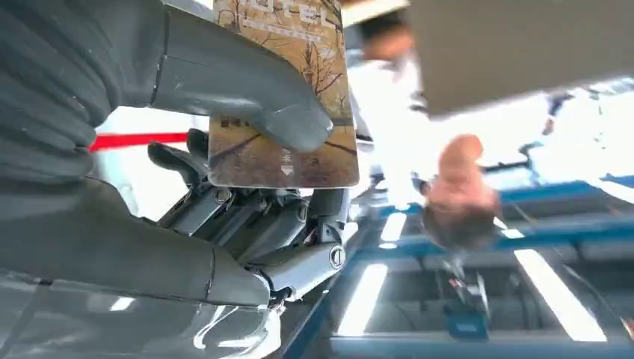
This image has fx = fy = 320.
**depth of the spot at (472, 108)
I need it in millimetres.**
358 millimetres

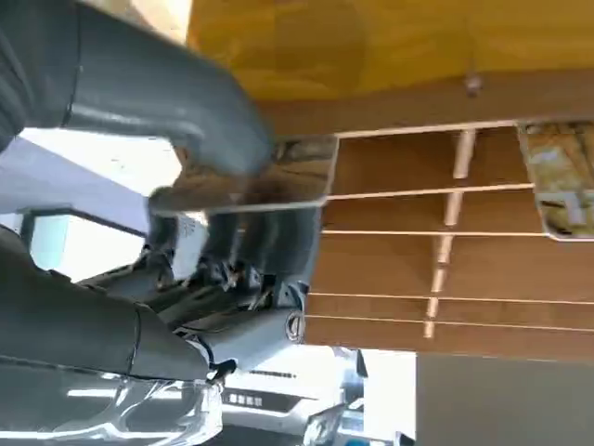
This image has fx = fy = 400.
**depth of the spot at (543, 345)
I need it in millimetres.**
241 millimetres

